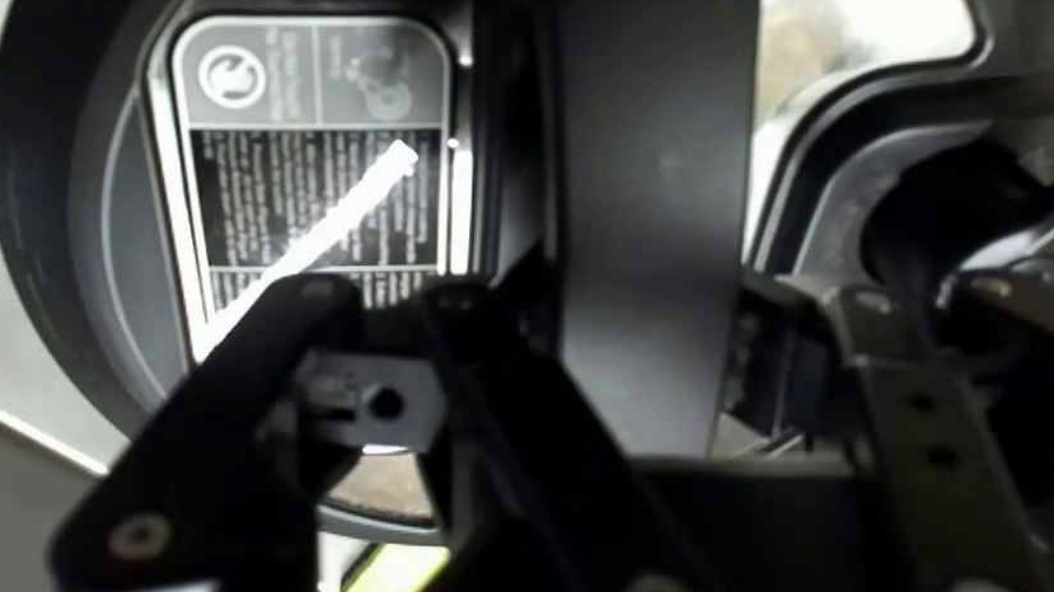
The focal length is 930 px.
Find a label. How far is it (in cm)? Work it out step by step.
Pixel: (312, 95)
Edges: (187, 188), (447, 170)
Size in the image = sqrt((447 - 187)**2 + (188 - 170)**2) = 261 px
Real size ~ 4.7 cm
Distance from the camera = focal length * real size / size in the image = 930 * 4.7 / 261 = 16.7 cm
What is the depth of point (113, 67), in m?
0.157
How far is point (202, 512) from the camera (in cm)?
8.6
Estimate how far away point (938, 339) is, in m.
0.131
